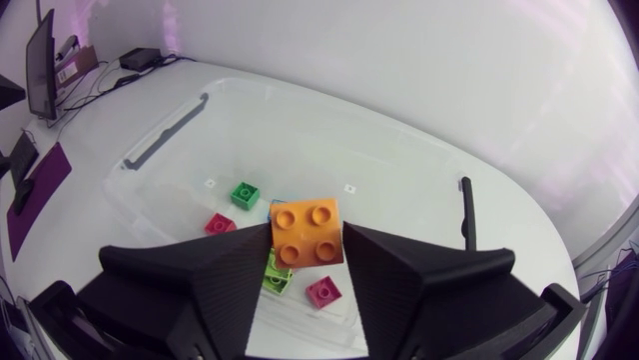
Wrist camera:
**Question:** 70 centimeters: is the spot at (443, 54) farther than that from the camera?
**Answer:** no

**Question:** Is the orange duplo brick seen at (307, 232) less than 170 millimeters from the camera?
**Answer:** yes

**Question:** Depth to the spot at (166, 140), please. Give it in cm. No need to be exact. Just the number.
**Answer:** 19

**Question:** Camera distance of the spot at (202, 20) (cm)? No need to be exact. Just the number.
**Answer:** 58

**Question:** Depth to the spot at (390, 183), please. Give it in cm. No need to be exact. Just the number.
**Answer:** 39

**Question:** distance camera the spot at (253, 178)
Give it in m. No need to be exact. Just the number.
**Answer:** 0.37

